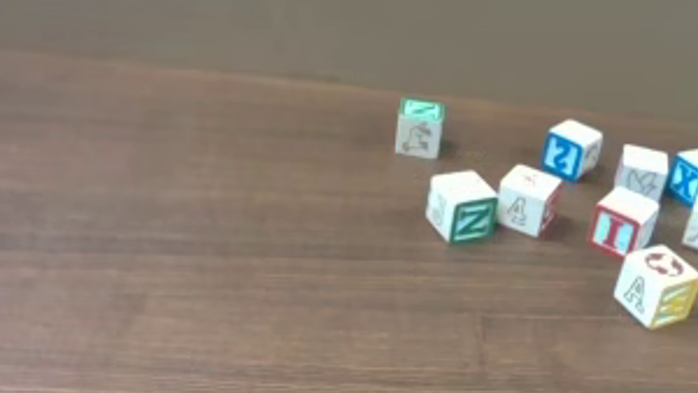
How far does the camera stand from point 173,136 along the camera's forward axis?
0.518 m

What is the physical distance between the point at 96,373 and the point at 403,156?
0.249 m

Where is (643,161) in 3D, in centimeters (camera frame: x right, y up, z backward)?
(19.5, 2.3, -47.7)

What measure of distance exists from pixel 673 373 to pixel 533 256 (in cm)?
10.7

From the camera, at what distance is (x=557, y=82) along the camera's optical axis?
61.1 cm

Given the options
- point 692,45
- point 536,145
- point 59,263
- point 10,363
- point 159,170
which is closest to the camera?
point 10,363

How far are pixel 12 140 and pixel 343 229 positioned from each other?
0.212 meters

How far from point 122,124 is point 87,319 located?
19.3 centimetres

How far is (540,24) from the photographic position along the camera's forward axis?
58.7 centimetres

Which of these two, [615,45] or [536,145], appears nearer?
[536,145]

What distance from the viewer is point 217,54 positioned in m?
0.618

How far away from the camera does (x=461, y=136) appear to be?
0.550 meters

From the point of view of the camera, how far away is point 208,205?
45.1cm

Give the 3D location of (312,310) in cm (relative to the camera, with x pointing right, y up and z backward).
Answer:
(-1.6, -5.5, -37.8)

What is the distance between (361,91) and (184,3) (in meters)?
0.146

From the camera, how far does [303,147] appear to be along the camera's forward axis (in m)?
0.516

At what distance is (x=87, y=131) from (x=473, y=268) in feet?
0.867

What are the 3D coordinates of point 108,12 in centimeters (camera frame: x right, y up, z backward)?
(-17.6, 13.8, -60.6)

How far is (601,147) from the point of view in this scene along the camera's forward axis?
0.513 metres

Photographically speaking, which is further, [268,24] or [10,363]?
[268,24]

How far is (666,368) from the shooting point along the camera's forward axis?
1.149ft

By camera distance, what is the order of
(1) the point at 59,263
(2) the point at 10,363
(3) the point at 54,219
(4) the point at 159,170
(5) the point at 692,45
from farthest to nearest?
1. (5) the point at 692,45
2. (4) the point at 159,170
3. (3) the point at 54,219
4. (1) the point at 59,263
5. (2) the point at 10,363

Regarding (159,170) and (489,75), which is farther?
(489,75)
